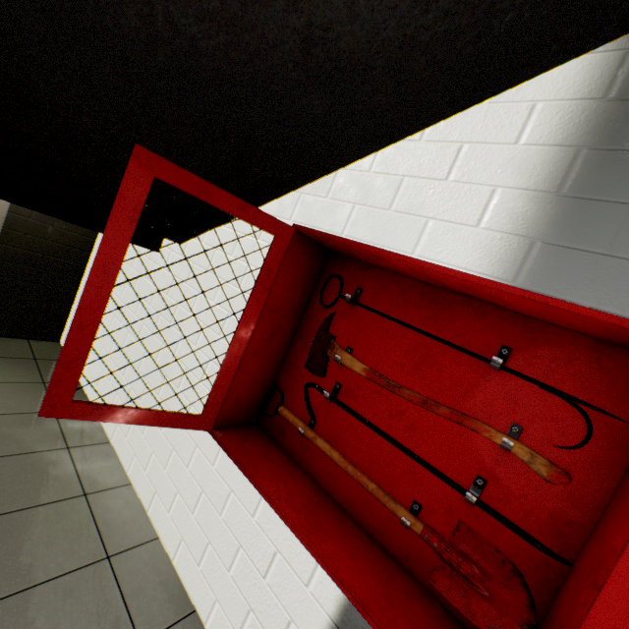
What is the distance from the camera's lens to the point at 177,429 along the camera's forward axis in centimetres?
213

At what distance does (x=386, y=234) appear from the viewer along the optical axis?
4.75 feet

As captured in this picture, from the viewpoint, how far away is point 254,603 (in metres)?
1.51

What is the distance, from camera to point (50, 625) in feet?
4.69

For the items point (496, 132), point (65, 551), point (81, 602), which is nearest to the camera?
point (496, 132)

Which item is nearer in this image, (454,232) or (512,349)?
(512,349)

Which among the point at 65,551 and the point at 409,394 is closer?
the point at 409,394

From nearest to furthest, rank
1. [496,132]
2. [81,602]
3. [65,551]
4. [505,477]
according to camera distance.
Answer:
[505,477] → [496,132] → [81,602] → [65,551]

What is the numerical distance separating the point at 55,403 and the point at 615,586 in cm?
162

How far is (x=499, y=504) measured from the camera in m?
1.01

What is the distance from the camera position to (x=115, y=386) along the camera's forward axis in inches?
109

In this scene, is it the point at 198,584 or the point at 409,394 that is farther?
the point at 198,584

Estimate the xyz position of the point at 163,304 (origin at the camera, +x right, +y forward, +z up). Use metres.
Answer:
(-1.22, 2.54, 0.08)

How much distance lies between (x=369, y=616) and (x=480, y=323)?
0.98 metres

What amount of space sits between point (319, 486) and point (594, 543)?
36.5 inches

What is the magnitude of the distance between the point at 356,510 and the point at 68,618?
148cm

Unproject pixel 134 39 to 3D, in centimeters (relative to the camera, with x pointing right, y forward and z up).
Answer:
(-60, 105, 92)

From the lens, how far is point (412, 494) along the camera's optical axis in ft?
3.85

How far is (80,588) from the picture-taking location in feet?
5.27

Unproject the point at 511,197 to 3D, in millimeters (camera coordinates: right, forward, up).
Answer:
(730, 1165, 435)

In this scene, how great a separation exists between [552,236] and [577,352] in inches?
15.5

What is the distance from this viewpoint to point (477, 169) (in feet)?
4.12

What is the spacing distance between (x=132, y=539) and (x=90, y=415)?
130 cm
